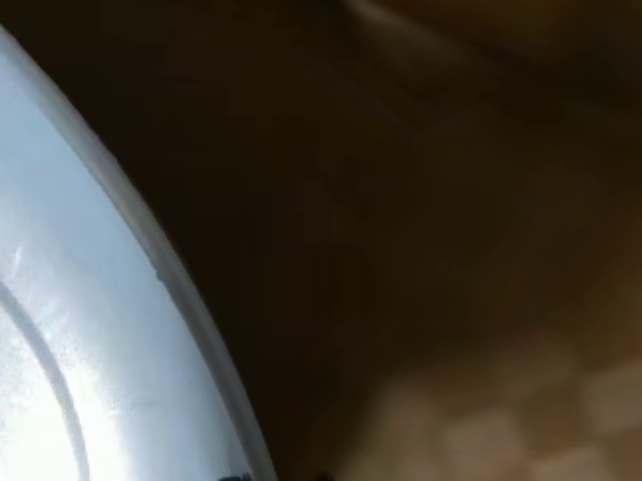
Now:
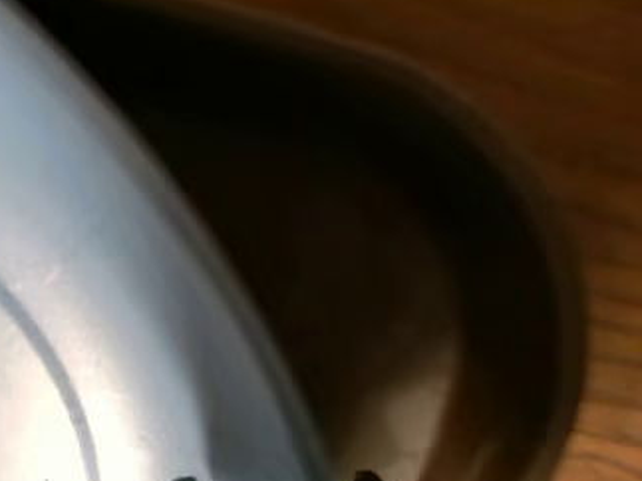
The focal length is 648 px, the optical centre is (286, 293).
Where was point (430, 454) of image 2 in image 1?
out of view
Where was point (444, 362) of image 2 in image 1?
out of view
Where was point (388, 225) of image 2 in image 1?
out of view
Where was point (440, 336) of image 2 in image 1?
out of view
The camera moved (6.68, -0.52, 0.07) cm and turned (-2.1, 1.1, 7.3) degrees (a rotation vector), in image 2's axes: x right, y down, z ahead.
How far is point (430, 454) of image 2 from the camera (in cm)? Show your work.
Same point in image 1: out of view, so can't triangulate
Depth ≈ 11.6 cm
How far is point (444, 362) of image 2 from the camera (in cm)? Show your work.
Same point in image 1: out of view, so can't triangulate
Depth ≈ 11.2 cm
